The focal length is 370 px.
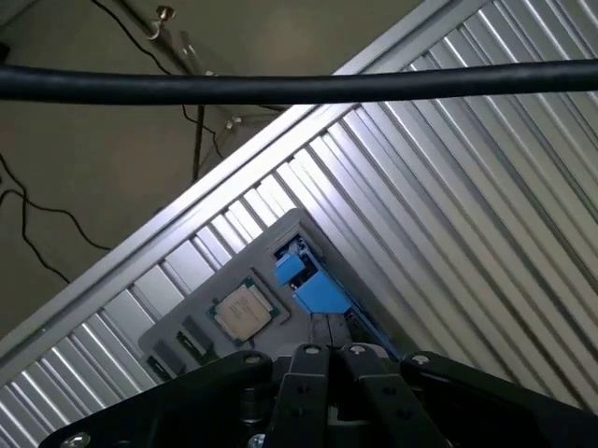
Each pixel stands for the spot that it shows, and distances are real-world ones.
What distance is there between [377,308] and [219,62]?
1.122 meters

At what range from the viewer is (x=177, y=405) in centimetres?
8.6

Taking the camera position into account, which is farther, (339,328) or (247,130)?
(247,130)

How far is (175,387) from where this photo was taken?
0.092 m

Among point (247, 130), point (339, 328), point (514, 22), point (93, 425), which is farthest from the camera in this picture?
point (247, 130)

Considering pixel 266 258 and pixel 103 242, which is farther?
pixel 103 242

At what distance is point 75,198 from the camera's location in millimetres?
1235

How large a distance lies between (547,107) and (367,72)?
17.5 centimetres

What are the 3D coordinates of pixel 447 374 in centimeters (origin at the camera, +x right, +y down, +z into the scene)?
(4.0, 4.0, 9.9)

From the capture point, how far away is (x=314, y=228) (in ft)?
1.135

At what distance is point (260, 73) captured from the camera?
1.218 meters

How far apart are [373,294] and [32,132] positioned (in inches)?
54.01

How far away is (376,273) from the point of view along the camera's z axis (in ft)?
1.174

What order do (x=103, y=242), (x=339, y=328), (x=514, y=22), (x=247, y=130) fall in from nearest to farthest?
(x=339, y=328) < (x=514, y=22) < (x=247, y=130) < (x=103, y=242)

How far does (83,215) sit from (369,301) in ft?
3.901

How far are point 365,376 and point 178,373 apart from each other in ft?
0.959

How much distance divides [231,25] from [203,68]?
0.173 meters

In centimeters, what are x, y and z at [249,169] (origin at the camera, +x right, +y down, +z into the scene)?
(-4.8, -5.6, 35.3)

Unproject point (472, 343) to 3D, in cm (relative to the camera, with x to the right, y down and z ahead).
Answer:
(17.2, 11.5, 36.2)

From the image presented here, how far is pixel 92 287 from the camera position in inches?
14.20

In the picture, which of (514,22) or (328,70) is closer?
(514,22)

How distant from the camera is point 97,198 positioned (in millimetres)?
1232

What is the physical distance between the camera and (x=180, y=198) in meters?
0.353
